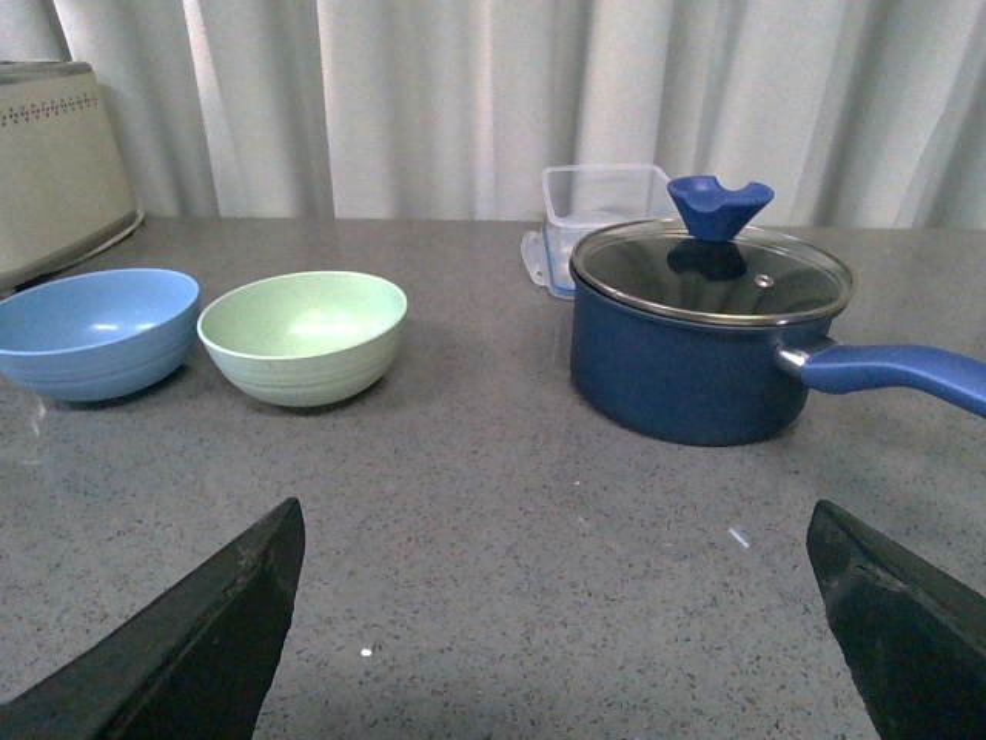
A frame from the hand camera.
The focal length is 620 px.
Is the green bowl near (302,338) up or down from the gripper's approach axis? Move down.
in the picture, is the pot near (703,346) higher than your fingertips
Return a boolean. True.
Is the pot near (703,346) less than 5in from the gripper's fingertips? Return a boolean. false
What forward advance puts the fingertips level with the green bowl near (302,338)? Roughly 33.5cm ahead of the tips.
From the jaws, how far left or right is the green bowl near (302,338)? That's 15.2cm to the left.
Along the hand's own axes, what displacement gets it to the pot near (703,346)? Move 10.3cm to the right, 8.0cm down and 21.7cm forward.
